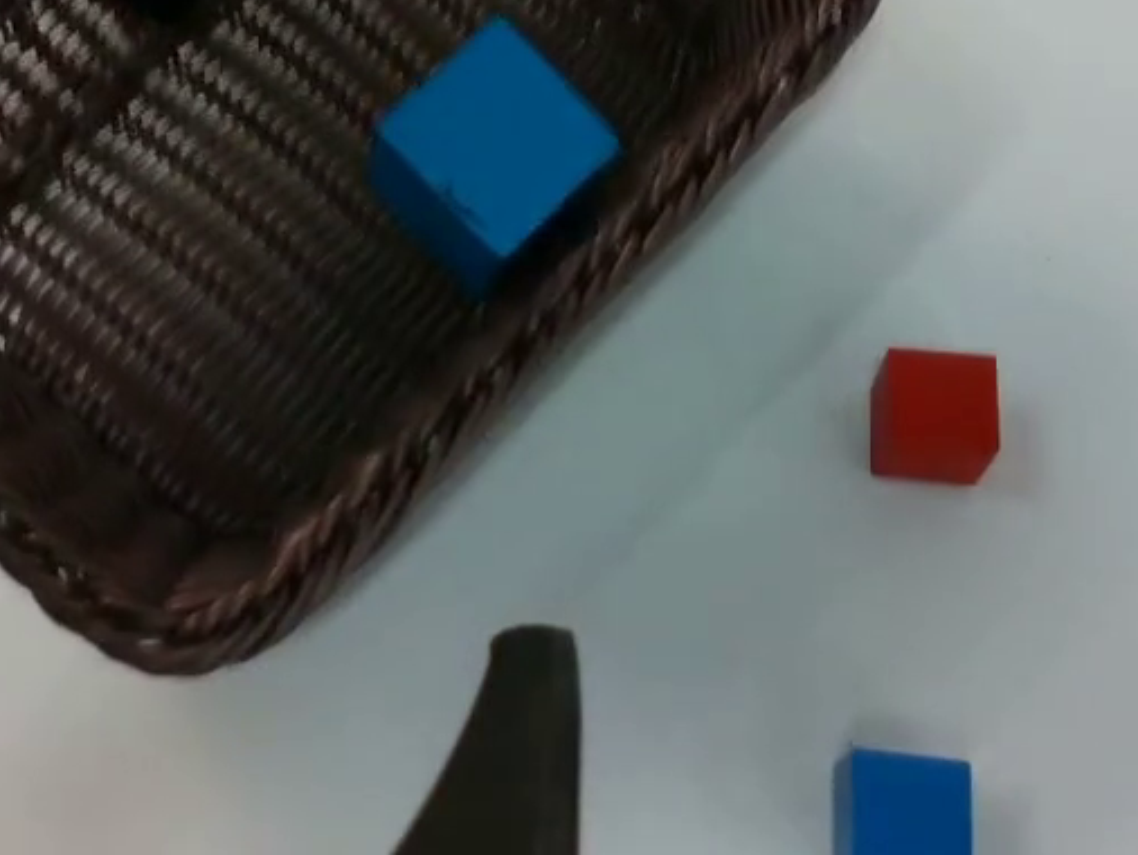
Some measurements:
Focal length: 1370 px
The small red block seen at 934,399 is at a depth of 378 millimeters.
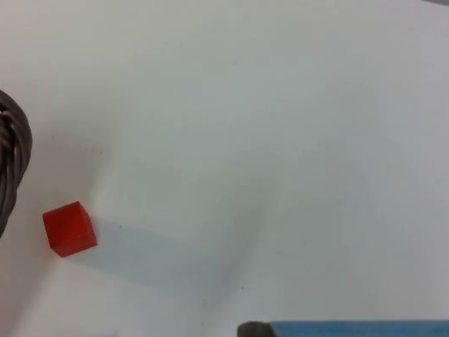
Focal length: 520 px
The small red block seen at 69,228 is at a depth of 382 millimeters.
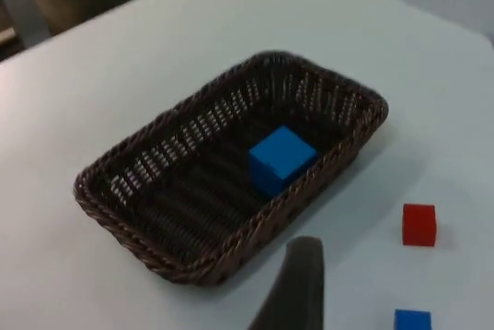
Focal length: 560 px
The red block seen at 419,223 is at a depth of 520 millimeters.
